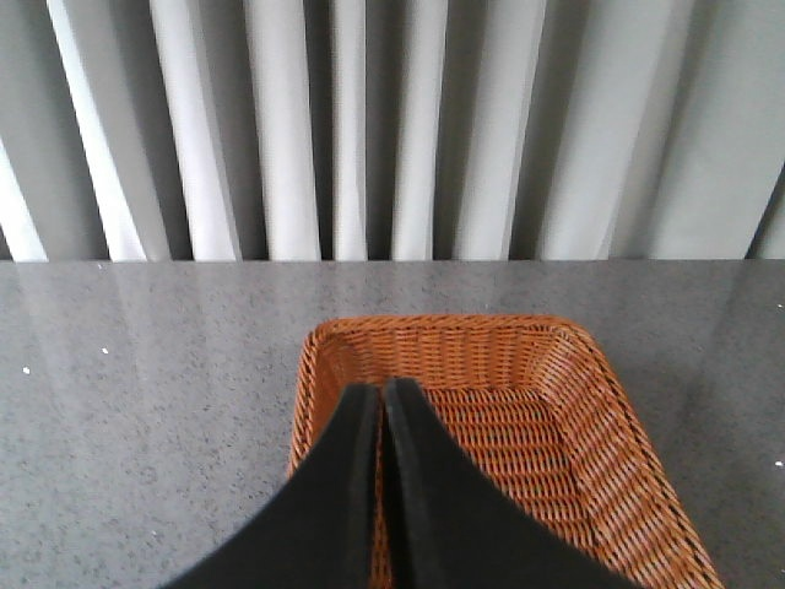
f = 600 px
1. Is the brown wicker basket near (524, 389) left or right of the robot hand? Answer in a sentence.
Aligning the TCP with the brown wicker basket near (524, 389) requires a shift to the right.
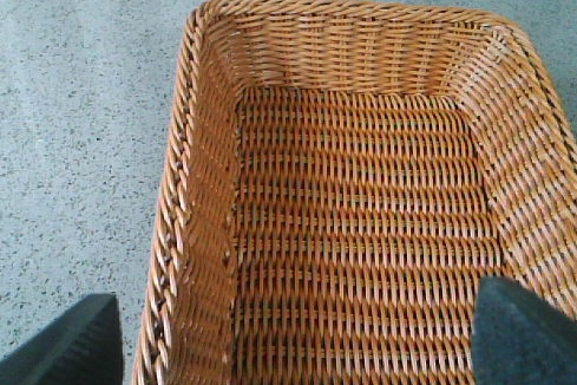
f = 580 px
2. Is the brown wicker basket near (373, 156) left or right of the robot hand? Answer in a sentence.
Aligning the TCP with the brown wicker basket near (373, 156) requires a shift to the right.
